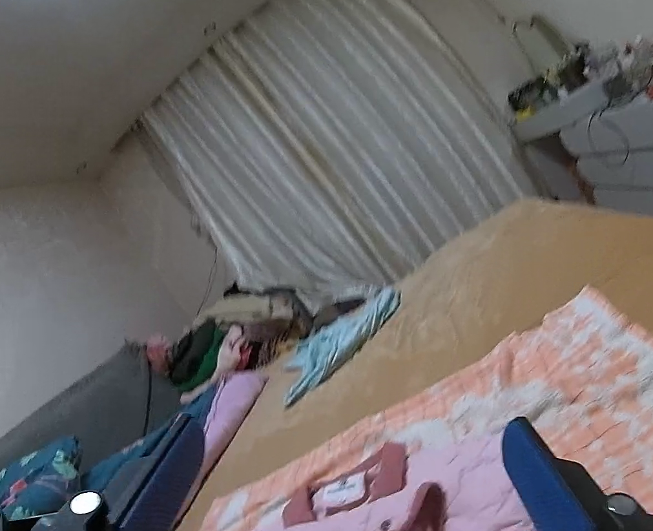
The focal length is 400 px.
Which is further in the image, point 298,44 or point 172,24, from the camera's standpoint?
point 298,44

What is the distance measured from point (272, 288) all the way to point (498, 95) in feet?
7.19

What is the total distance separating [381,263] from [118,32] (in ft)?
7.86

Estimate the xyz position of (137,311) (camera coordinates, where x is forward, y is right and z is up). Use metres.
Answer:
(2.767, -1.441, -0.311)

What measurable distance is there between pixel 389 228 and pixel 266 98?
1.33 meters

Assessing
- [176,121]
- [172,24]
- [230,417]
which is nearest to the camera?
[230,417]

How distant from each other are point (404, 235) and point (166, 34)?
2228 millimetres

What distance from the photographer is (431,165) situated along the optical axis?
2.65 metres

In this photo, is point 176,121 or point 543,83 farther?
point 176,121

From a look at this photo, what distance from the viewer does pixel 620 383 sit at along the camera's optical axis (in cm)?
35.6

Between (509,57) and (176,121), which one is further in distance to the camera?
(176,121)

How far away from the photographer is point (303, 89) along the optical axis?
2.70 m

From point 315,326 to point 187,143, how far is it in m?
1.74

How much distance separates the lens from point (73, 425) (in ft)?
5.14

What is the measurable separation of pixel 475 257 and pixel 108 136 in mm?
2980

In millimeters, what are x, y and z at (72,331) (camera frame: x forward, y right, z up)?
(2127, -1632, -363)

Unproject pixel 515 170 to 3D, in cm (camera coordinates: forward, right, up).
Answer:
(254.8, 132.2, 70.8)

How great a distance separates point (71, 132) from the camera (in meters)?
2.36

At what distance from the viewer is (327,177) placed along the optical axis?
9.104ft

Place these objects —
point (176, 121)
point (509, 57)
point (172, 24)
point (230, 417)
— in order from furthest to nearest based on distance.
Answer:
point (176, 121) → point (509, 57) → point (172, 24) → point (230, 417)

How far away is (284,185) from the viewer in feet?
9.30

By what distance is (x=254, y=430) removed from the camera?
3.995ft

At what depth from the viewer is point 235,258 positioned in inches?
117.32
